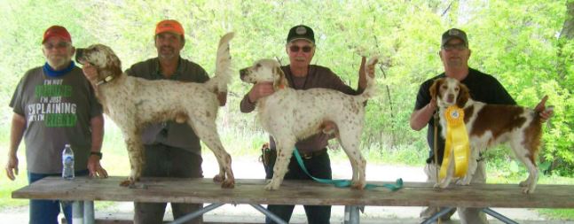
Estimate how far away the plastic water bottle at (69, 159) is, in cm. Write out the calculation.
Endpoints: (68, 144), (68, 179)
Real span ≈ 29.2 cm
Span in pixels = 179 - 144 = 35 px
Focal length ≈ 440 px
Depth = focal length · real span / span in pixels = 440 · 29.2 / 35 = 367.1 cm
